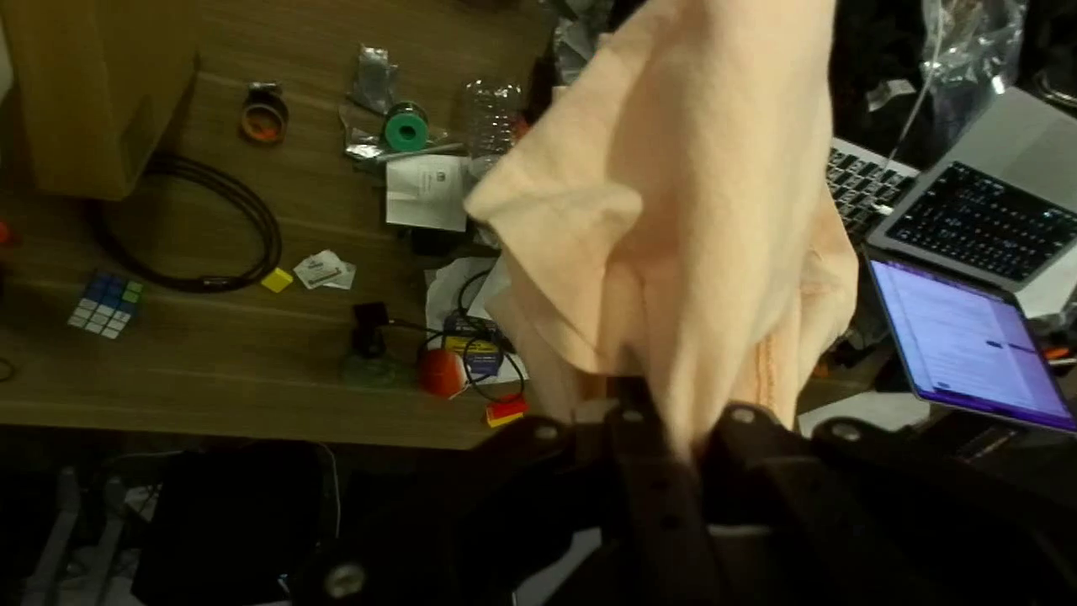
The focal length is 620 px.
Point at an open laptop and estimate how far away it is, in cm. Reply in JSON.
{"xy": [968, 328], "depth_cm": 80.4}
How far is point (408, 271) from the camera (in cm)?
88.8
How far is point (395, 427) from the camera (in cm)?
114.5
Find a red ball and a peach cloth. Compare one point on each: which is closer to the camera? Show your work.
Red ball: pixel (441, 372), depth ≈ 97.9 cm
Peach cloth: pixel (723, 168), depth ≈ 12.1 cm
Compare the depths: 12.1 < 97.9
Answer: peach cloth
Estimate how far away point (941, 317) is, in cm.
79.5
